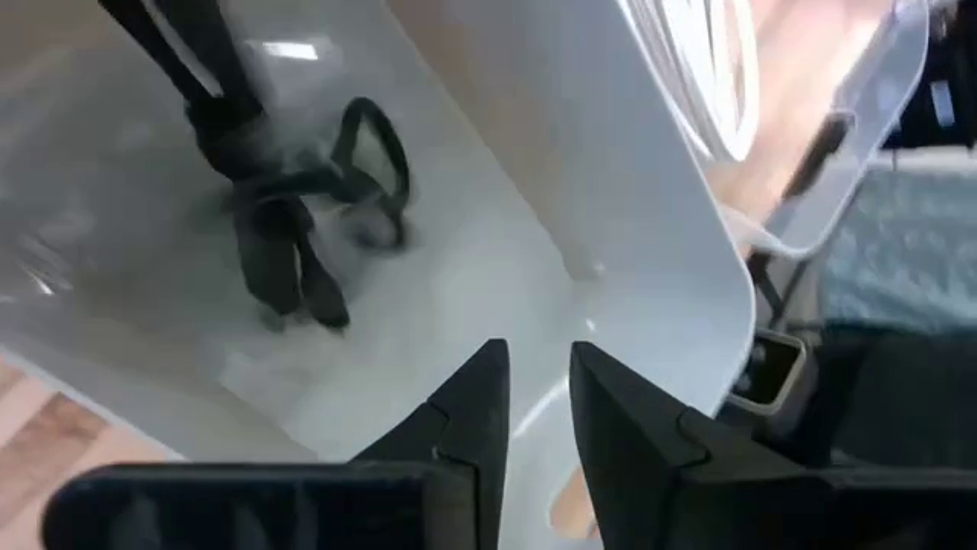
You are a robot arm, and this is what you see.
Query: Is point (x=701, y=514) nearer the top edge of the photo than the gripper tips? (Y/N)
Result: N
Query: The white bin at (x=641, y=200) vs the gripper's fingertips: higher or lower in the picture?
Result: higher
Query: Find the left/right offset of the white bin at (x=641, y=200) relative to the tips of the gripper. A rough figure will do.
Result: 0.04 meters right
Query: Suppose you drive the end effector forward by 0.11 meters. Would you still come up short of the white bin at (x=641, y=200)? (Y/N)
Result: N
